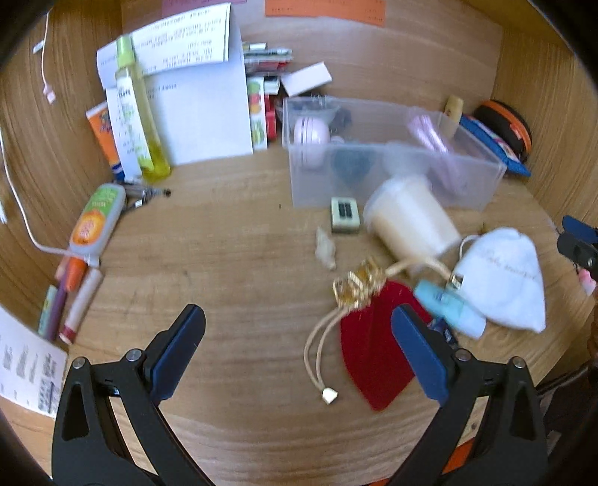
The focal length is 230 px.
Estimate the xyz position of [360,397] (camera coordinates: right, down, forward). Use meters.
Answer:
(0.039, 0.099, 0.119)

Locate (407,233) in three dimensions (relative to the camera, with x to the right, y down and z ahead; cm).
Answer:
(7.8, -0.7, 15.2)

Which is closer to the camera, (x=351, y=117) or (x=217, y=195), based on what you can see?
(x=217, y=195)

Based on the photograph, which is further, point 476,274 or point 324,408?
point 476,274

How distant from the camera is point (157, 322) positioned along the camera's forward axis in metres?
0.148

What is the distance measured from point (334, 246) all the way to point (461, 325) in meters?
0.123

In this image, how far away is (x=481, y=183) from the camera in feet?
0.662

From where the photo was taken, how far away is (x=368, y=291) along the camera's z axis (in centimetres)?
13.9

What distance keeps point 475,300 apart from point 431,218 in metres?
0.080

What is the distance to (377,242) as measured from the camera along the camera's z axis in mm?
203

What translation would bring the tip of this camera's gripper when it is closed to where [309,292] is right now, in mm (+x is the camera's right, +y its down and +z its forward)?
(8, 3, 41)

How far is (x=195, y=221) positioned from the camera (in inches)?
8.71

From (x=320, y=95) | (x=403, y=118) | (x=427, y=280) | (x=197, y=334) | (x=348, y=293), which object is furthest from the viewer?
(x=320, y=95)

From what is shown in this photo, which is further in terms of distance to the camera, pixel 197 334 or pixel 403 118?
pixel 403 118

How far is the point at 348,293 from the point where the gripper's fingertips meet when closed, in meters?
0.033

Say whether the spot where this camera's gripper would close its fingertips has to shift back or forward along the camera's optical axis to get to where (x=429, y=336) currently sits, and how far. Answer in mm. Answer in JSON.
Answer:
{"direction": "back", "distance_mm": 55}

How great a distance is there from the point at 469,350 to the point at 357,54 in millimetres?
457

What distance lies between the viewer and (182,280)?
0.175 meters

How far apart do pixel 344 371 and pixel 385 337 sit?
0.035 meters

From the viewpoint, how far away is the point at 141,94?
7.35 inches

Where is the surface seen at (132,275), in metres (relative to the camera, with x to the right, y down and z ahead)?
(-0.158, 0.031, 0.175)

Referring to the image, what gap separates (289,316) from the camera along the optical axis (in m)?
0.158

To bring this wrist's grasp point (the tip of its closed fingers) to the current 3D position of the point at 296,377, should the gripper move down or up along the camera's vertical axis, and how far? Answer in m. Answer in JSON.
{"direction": "down", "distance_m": 0.052}

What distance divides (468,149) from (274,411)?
36.4cm

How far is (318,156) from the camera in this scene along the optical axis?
0.181 m

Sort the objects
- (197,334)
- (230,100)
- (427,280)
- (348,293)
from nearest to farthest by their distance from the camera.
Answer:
1. (197,334)
2. (348,293)
3. (427,280)
4. (230,100)

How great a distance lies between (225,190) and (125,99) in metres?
0.183
